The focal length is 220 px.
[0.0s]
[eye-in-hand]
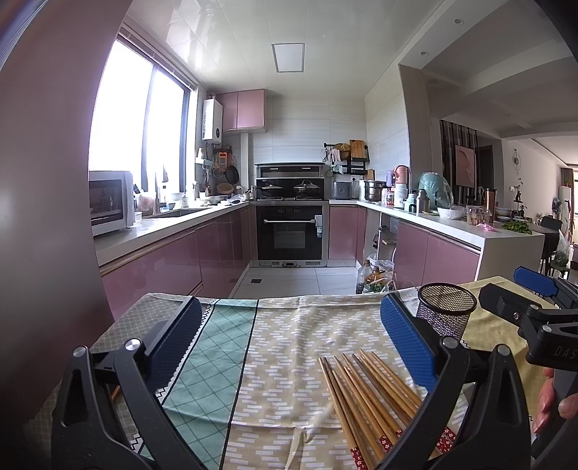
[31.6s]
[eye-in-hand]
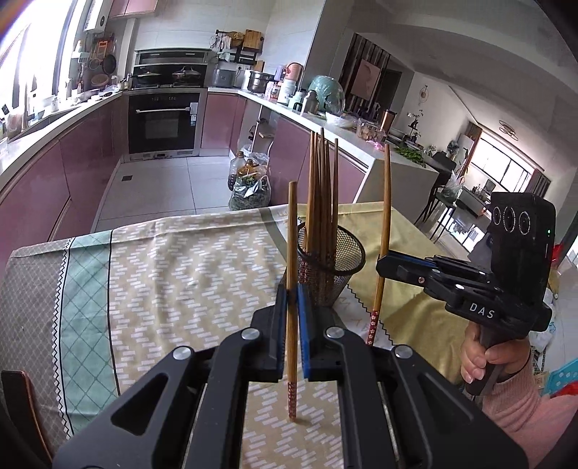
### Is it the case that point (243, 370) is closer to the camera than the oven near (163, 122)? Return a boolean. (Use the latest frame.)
True

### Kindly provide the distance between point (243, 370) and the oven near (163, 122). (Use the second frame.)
Between point (243, 370) and the oven near (163, 122), the distance is 245.1 cm.

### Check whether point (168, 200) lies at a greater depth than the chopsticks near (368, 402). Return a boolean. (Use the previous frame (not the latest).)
True

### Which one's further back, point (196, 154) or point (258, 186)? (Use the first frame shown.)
Measured from the camera, the farther of point (196, 154) and point (258, 186) is point (258, 186).

